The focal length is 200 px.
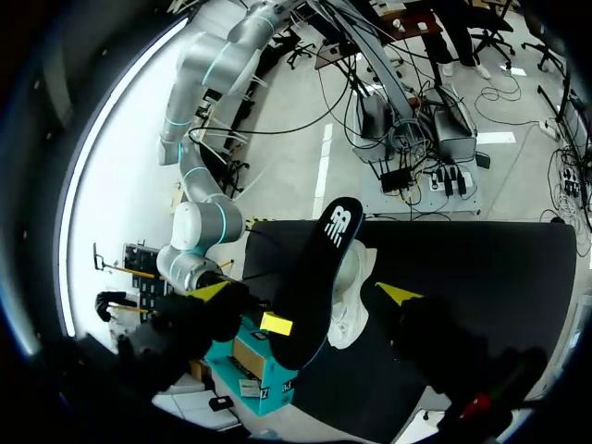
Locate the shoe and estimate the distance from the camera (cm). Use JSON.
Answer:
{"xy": [351, 306], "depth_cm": 39.3}

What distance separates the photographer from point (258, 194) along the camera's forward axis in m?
2.328

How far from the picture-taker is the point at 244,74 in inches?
12.62

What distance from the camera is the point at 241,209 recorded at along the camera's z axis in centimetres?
250.6

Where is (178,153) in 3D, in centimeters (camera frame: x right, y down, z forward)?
(-39.4, -21.0, 52.0)

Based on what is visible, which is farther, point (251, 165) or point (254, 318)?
point (251, 165)

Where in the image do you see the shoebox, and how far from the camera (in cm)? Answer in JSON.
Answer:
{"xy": [251, 355], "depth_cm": 65.6}

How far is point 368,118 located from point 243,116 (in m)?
3.226

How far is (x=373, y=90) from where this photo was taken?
1539 mm

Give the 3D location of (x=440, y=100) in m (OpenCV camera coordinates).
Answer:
(0.783, -0.654, 0.723)

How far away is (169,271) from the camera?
0.337m

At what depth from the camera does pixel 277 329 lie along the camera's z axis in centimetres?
22.8

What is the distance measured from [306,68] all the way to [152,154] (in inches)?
114.84

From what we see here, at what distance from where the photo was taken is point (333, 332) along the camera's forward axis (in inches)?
16.36

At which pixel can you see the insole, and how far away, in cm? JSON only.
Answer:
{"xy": [319, 278], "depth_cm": 24.4}

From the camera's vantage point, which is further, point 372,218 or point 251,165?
point 251,165

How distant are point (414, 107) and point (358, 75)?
1318 millimetres

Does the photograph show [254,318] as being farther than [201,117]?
No

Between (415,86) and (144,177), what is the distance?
3.727 metres

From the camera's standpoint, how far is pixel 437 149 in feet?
2.847
